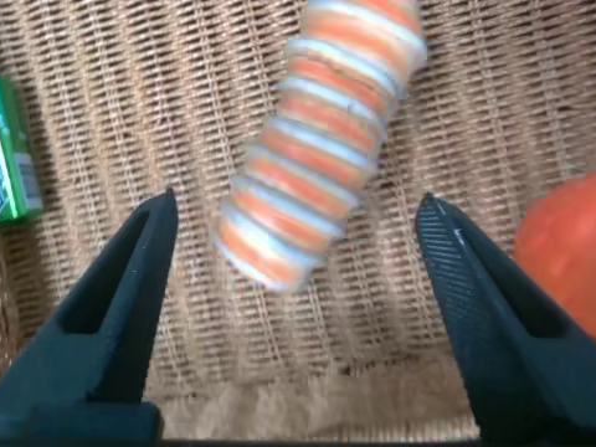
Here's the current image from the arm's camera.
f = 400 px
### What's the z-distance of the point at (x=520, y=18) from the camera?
22.5 cm

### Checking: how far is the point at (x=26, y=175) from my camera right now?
21.9 cm

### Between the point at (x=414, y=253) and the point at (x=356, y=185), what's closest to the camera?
the point at (x=356, y=185)

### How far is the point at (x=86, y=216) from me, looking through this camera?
23.2 cm

